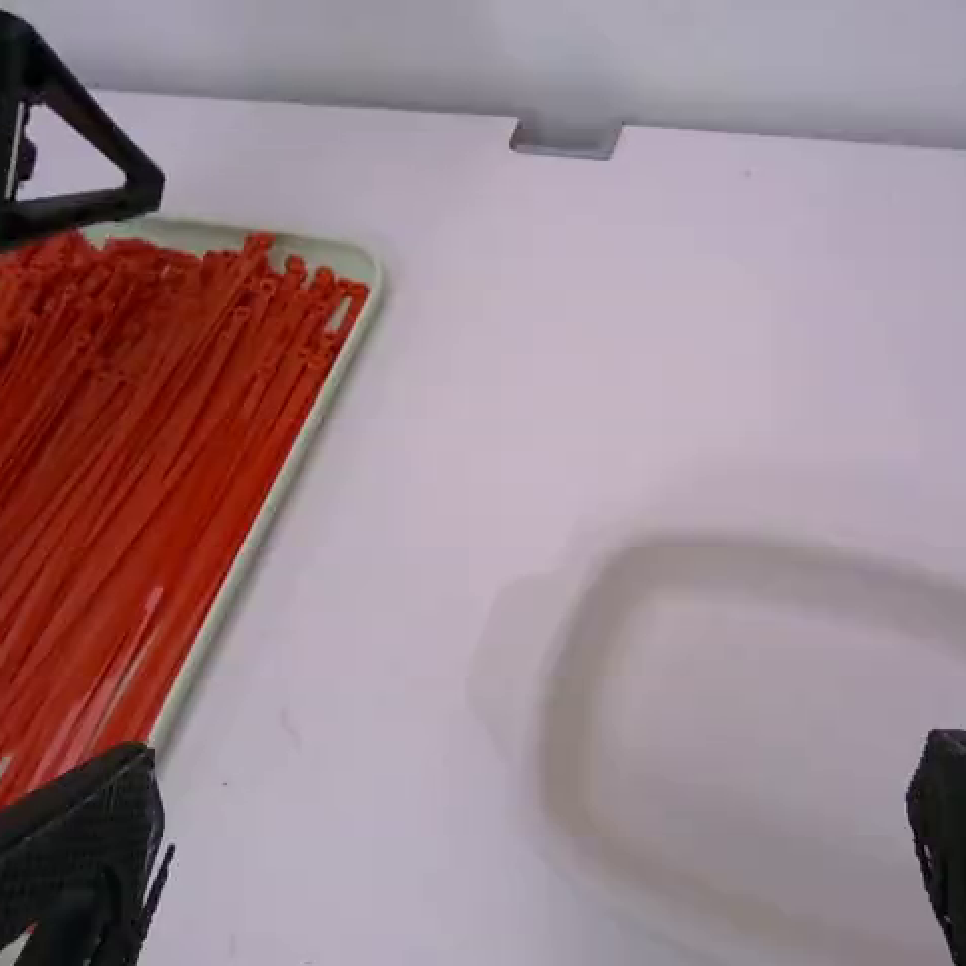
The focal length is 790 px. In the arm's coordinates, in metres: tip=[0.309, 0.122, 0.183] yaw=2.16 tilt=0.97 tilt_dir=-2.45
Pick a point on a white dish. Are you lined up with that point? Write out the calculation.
White dish: at (816, 707)
Going straight down, the gripper lands at: (630, 874)
Gap right in the image ≈ 0.073 m
Gap up in the image ≈ 0.058 m
Image right, in the arm's axes = (cos(yaw), sin(yaw)) = (cos(2.16), sin(2.16)) = (-0.556, 0.831)
Image up, in the arm's axes = (-sin(yaw), cos(yaw)) = (-0.831, -0.556)
Move = gap right * image right + gap up * image up = 0.073 * (-0.556, 0.831) + 0.058 * (-0.831, -0.556) = (-0.089, 0.028) m
Target = tip + move = (0.309, 0.122) + (-0.089, 0.028) = (0.220, 0.150) m
Distance to move = sqrt((-0.089)^2 + 0.028^2) = 0.093 m
Lined up (within 0.02 m)? 0.093 >= 0.02, so no
